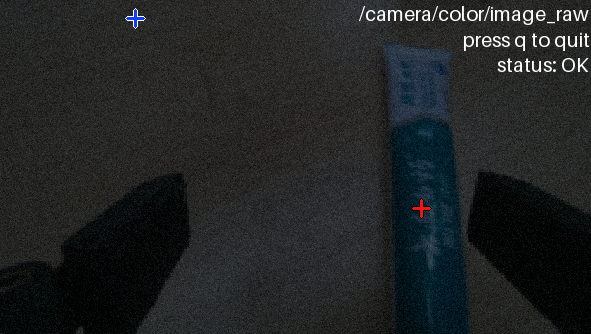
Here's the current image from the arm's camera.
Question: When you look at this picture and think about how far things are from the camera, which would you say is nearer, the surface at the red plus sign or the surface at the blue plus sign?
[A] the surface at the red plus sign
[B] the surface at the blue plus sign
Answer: [A]

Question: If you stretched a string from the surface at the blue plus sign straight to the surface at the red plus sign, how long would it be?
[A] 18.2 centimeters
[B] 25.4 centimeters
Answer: [B]

